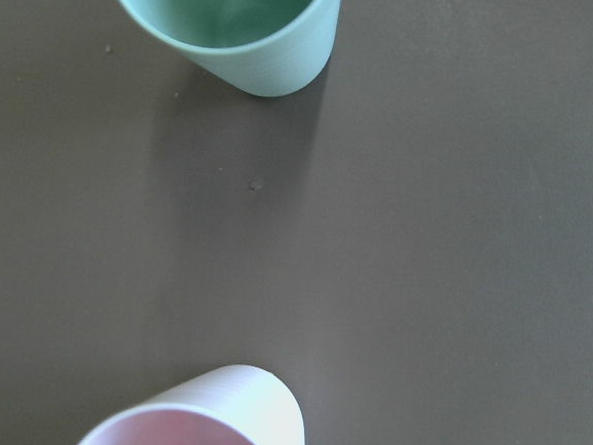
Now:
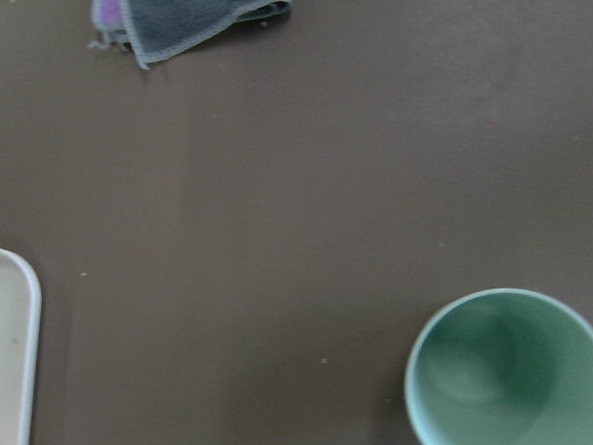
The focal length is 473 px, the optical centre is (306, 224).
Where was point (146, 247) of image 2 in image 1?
out of view
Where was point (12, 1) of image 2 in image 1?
out of view
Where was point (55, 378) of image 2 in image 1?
out of view
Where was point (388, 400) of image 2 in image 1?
[172, 96]
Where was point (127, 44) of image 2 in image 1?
out of view
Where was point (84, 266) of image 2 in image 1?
out of view
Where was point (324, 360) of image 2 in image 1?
[105, 49]
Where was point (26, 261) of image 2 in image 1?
out of view
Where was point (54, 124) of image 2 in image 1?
out of view
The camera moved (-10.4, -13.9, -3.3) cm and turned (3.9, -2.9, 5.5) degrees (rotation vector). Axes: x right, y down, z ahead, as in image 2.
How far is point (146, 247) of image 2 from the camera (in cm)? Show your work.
Match in image 1: out of view, so can't triangulate
Estimated depth ~ 30.0 cm
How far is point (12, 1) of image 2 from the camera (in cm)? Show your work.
Match in image 1: out of view, so can't triangulate
Estimated depth ~ 33.2 cm
